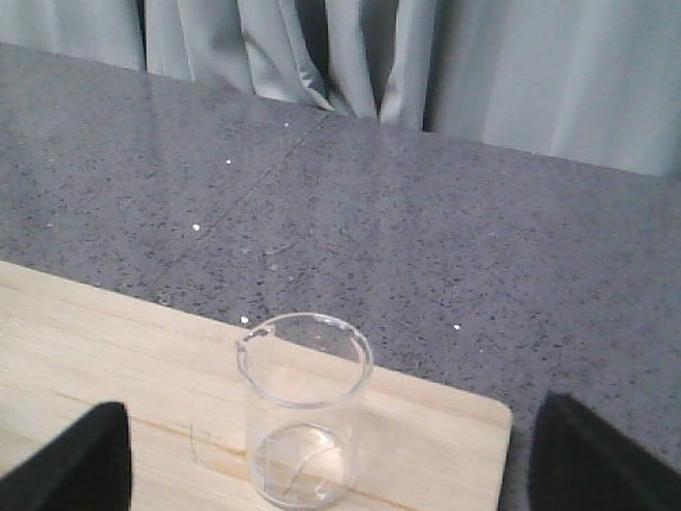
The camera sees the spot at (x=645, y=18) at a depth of 19.9 in.
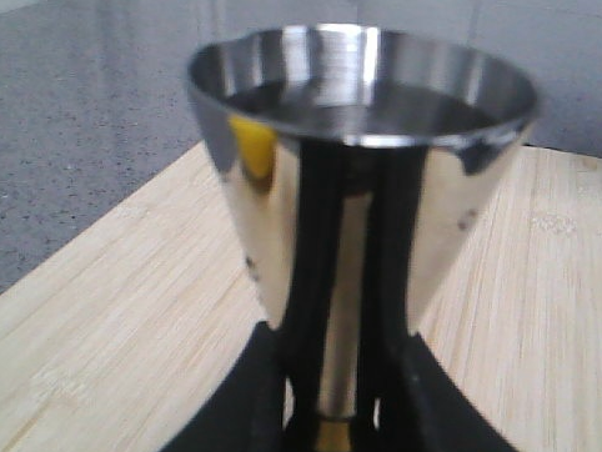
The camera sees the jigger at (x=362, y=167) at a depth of 2.5 in.
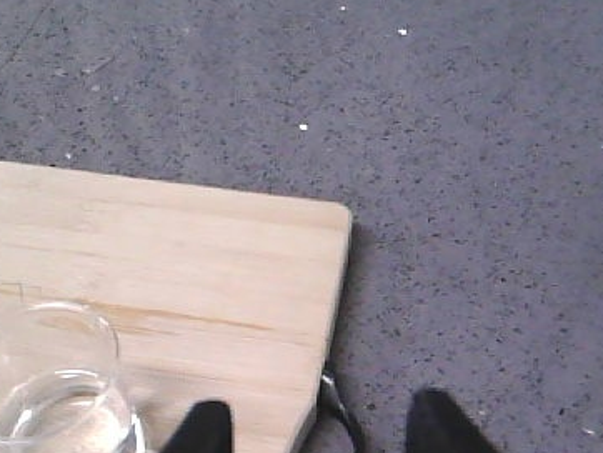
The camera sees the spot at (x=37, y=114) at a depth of 17.2 in.
